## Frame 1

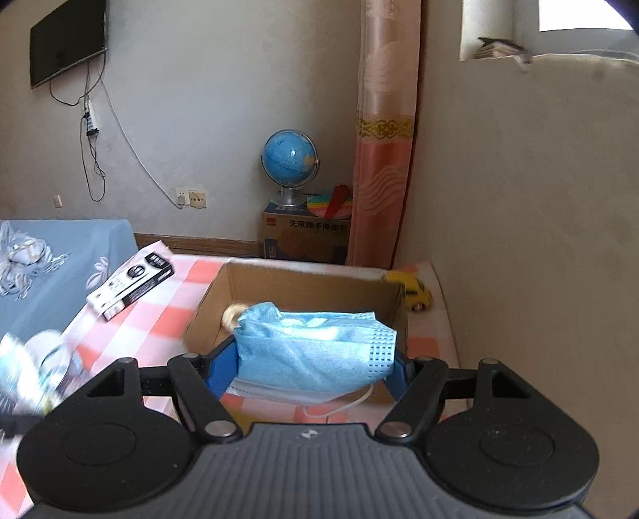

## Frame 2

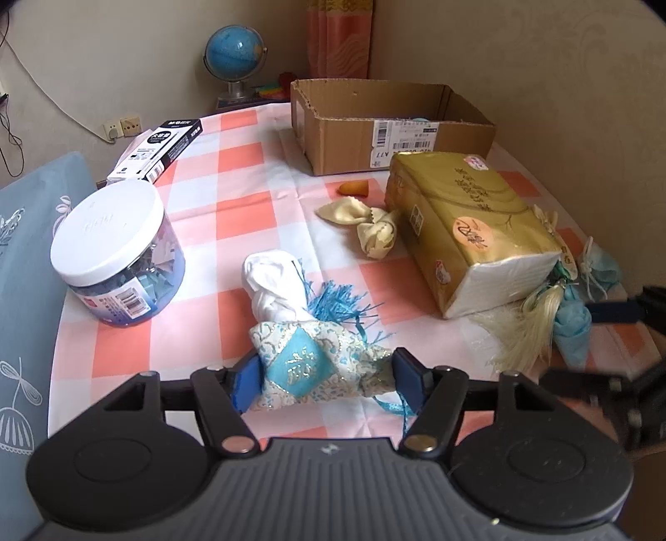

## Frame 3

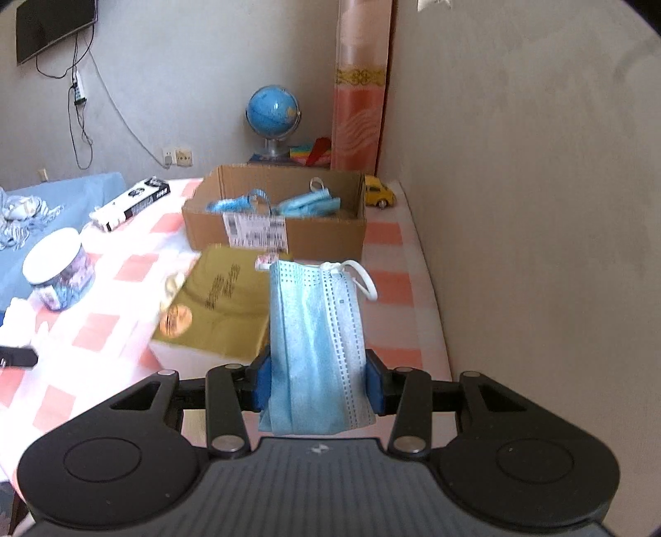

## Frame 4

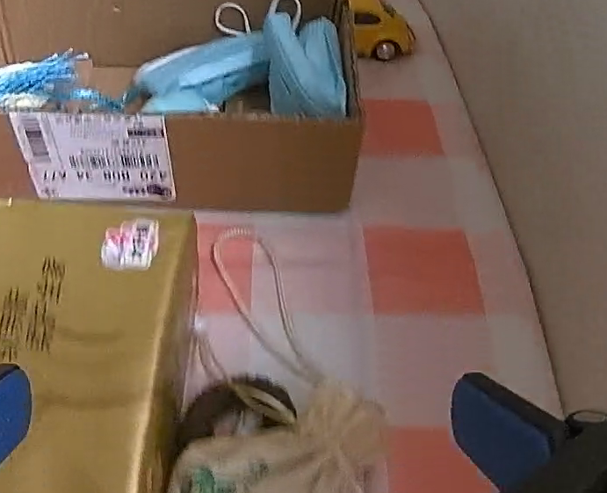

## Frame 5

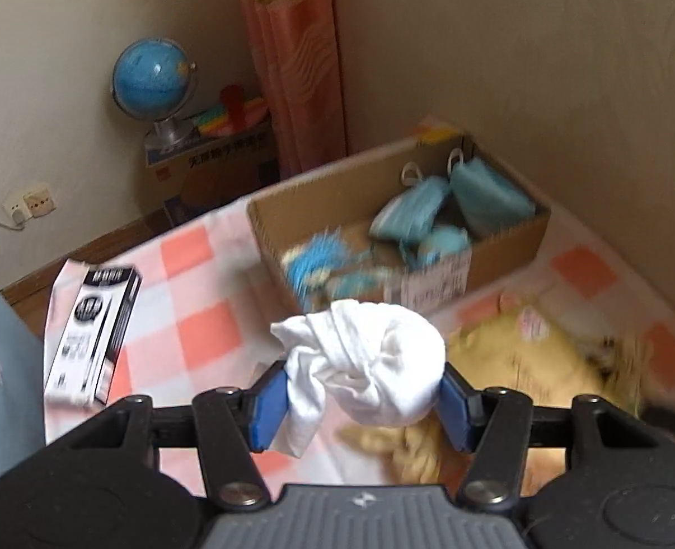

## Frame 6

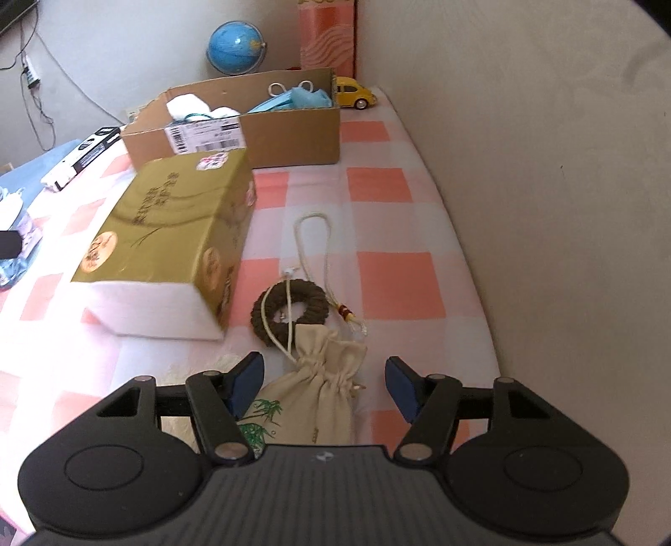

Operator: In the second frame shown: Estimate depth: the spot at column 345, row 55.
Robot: The spot at column 345, row 55 appears at a camera distance of 702 millimetres.
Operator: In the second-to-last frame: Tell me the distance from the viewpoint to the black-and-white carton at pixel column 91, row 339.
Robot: The black-and-white carton at pixel column 91, row 339 appears at a camera distance of 340 millimetres.
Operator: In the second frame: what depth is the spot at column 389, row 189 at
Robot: The estimated depth of the spot at column 389, row 189 from the camera is 266 millimetres.
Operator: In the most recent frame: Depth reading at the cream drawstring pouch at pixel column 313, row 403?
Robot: The depth at the cream drawstring pouch at pixel column 313, row 403 is 134 millimetres.
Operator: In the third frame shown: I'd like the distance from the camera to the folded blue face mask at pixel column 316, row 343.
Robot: The folded blue face mask at pixel column 316, row 343 lies at roughly 128 millimetres from the camera.
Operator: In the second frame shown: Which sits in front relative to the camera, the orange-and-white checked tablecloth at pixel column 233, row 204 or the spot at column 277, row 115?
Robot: Checking the orange-and-white checked tablecloth at pixel column 233, row 204 against the spot at column 277, row 115, the one with less depth is the orange-and-white checked tablecloth at pixel column 233, row 204.
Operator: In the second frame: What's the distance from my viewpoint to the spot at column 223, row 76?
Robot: The depth of the spot at column 223, row 76 is 856 millimetres.
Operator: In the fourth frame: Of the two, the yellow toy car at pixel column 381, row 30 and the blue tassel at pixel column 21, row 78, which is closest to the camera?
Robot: Weighing the yellow toy car at pixel column 381, row 30 against the blue tassel at pixel column 21, row 78 for camera distance, the nearer is the blue tassel.
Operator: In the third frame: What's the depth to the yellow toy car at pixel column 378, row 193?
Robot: The camera is separated from the yellow toy car at pixel column 378, row 193 by 483 millimetres.
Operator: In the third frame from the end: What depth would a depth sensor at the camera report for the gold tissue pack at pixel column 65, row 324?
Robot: The z-distance from the camera to the gold tissue pack at pixel column 65, row 324 is 211 millimetres.
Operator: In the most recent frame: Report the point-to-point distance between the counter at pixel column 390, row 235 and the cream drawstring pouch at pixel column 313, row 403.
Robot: The segment joining the counter at pixel column 390, row 235 and the cream drawstring pouch at pixel column 313, row 403 has a length of 147 millimetres.
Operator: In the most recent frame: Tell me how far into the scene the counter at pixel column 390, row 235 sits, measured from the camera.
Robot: Looking through the camera, the counter at pixel column 390, row 235 is about 234 millimetres away.
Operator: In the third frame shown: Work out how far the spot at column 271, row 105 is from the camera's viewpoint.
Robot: In camera coordinates, the spot at column 271, row 105 has a depth of 971 millimetres.
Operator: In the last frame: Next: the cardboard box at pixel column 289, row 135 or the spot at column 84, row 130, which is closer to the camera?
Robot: In the comparison between the cardboard box at pixel column 289, row 135 and the spot at column 84, row 130, the closer to the camera is the cardboard box at pixel column 289, row 135.
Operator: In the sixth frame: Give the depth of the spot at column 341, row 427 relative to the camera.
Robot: The z-distance from the camera to the spot at column 341, row 427 is 129 millimetres.
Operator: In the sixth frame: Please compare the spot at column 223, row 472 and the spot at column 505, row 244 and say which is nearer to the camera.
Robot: Of the spot at column 223, row 472 and the spot at column 505, row 244, the camera is closer to the spot at column 223, row 472.
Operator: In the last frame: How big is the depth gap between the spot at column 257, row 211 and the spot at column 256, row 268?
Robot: Subtracting the depth of the spot at column 256, row 268 from that of the spot at column 257, row 211 gives 37 millimetres.
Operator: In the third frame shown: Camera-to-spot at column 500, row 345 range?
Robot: Measured from the camera, the spot at column 500, row 345 is 199 millimetres away.
